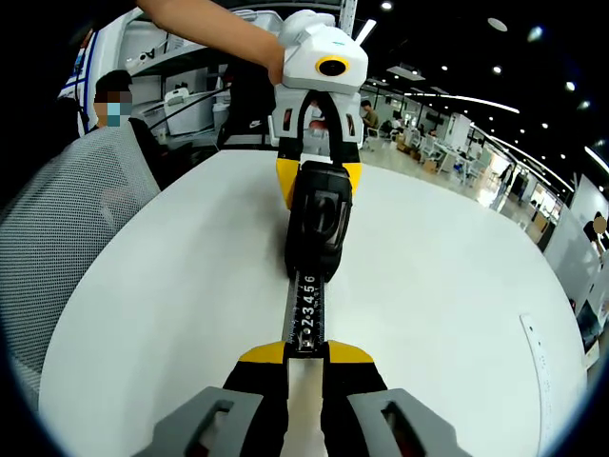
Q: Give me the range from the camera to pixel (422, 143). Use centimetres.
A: 382.1
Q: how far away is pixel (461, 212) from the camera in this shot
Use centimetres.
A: 37.5
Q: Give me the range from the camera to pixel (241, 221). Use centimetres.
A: 23.1
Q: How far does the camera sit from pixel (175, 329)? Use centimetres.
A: 11.8
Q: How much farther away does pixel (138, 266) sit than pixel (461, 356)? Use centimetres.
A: 3.2
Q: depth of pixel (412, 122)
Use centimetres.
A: 447.1
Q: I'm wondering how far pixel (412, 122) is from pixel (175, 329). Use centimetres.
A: 643.0
